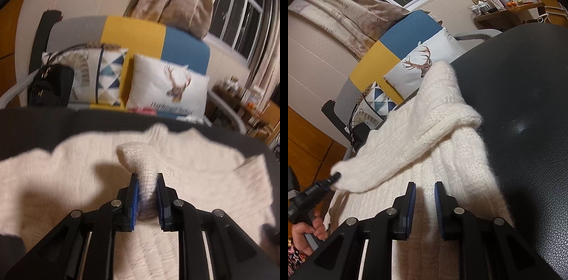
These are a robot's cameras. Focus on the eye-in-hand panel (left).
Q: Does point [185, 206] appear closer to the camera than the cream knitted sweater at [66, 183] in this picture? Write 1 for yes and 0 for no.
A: 1
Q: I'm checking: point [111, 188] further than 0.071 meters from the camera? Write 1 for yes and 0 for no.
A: 1
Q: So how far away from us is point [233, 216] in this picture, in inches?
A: 6 inches
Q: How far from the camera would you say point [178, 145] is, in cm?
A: 25 centimeters
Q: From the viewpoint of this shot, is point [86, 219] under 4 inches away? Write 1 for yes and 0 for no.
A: 1
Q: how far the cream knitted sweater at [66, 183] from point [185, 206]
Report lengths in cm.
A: 15 centimeters
